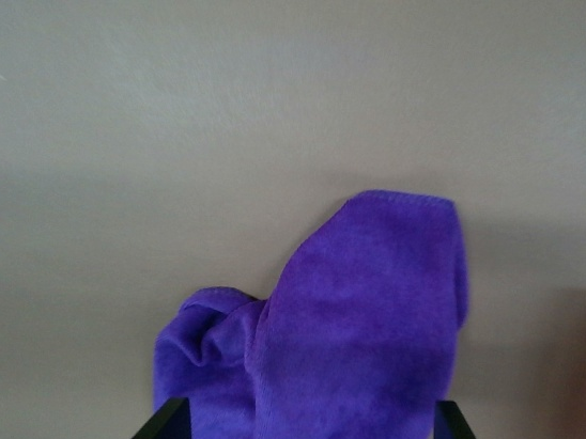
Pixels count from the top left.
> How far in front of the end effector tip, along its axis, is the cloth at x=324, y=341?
Ignoring sideways offset, the cloth at x=324, y=341 is ahead of the fingertips along the approach axis by 7.6 cm.
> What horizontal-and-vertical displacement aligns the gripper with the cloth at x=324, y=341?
The sideways and vertical offset from the gripper's axis to the cloth at x=324, y=341 is 0.0 cm right and 0.3 cm up.
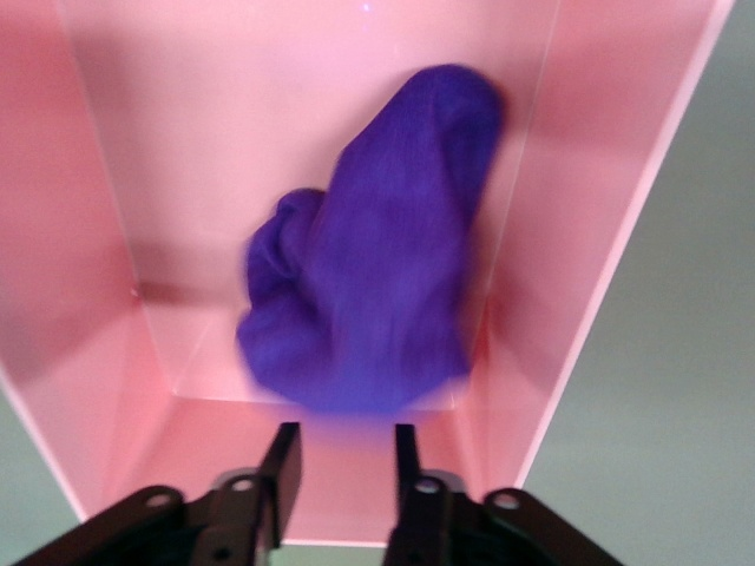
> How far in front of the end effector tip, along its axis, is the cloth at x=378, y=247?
Ignoring sideways offset, the cloth at x=378, y=247 is ahead of the fingertips along the approach axis by 5.1 cm.
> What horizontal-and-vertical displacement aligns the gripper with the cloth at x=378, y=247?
The sideways and vertical offset from the gripper's axis to the cloth at x=378, y=247 is 1.0 cm right and 7.1 cm up.
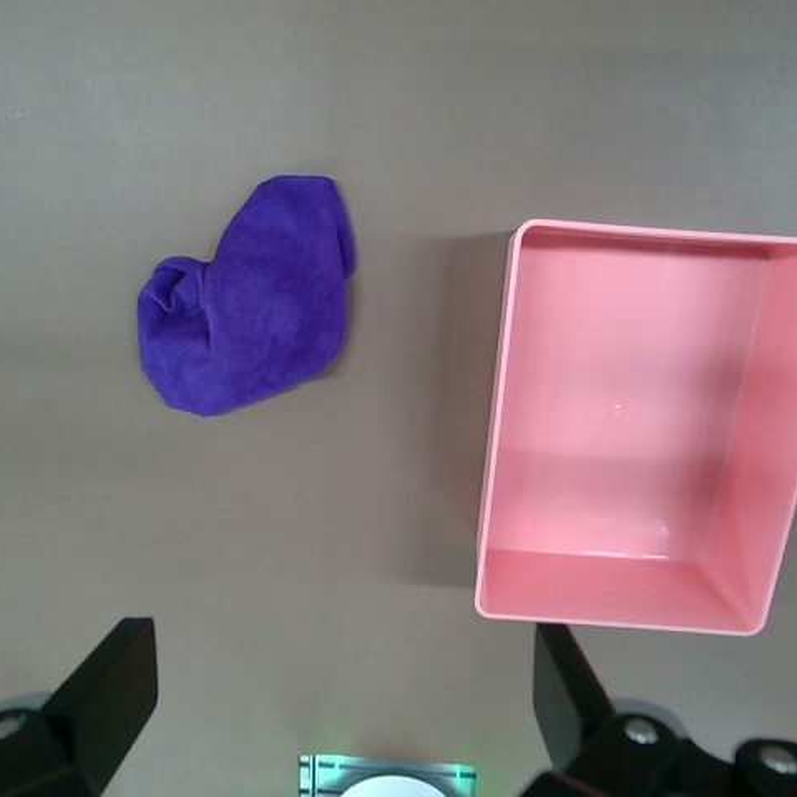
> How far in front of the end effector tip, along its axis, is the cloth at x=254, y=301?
Ignoring sideways offset, the cloth at x=254, y=301 is ahead of the fingertips along the approach axis by 39.3 cm.
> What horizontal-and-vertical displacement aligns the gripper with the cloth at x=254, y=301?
The sideways and vertical offset from the gripper's axis to the cloth at x=254, y=301 is 10.3 cm left and 9.9 cm up.
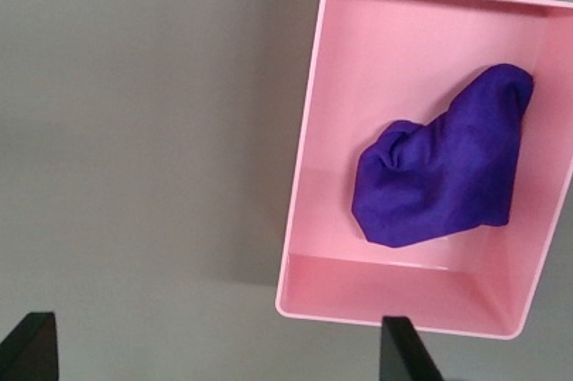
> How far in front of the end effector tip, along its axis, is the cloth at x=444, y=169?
Ignoring sideways offset, the cloth at x=444, y=169 is ahead of the fingertips along the approach axis by 37.0 cm.
